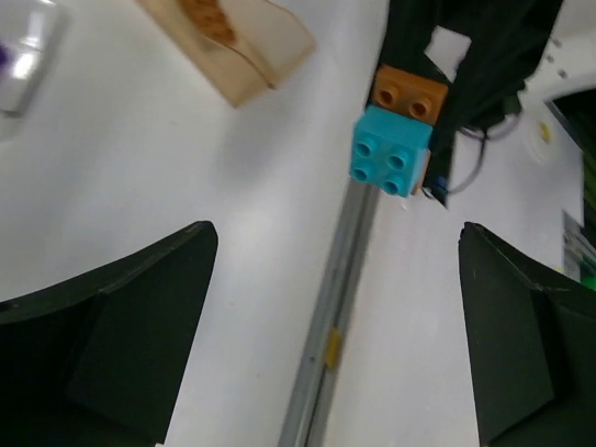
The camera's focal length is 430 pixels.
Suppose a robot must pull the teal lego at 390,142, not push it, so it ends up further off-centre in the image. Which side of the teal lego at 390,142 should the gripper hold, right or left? Right
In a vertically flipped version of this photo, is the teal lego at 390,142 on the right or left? Right
